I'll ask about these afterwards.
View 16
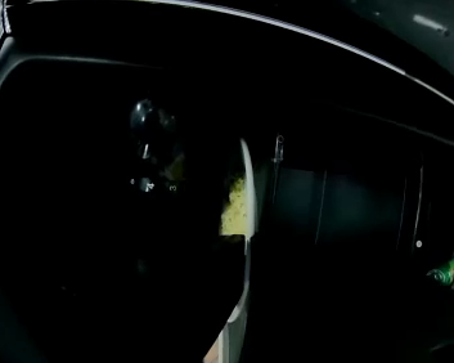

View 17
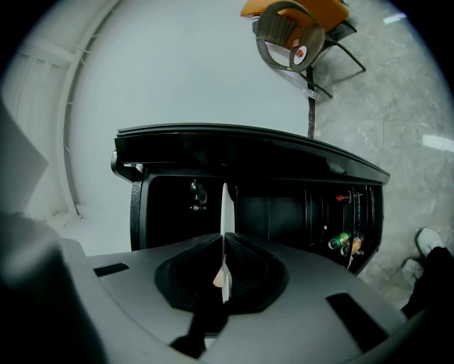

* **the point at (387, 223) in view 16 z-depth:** 40 cm
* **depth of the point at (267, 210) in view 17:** 45 cm
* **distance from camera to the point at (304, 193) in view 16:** 38 cm
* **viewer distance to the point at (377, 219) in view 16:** 40 cm
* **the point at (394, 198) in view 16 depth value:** 39 cm
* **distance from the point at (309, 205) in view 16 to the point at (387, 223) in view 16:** 24 cm
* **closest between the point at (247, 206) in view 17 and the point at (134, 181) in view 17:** the point at (134, 181) in view 17
